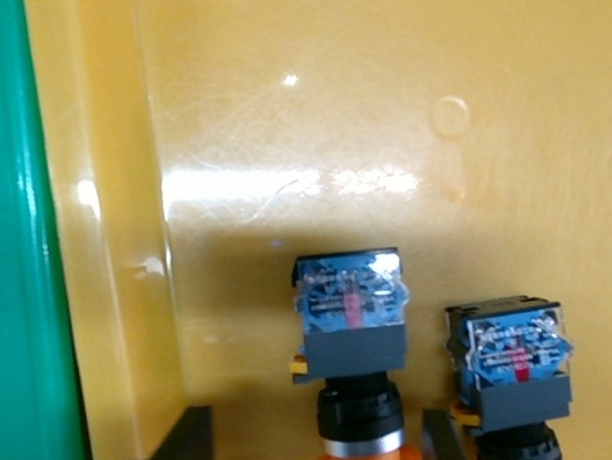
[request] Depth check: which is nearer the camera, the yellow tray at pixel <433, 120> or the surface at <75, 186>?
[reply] The surface at <75, 186>
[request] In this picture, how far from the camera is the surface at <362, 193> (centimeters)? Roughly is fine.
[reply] 19 cm
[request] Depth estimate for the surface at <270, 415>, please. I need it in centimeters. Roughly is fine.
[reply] 19 cm
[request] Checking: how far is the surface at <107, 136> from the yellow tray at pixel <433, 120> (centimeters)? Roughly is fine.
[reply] 11 cm
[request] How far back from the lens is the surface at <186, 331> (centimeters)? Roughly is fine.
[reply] 19 cm
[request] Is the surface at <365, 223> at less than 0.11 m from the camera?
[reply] No
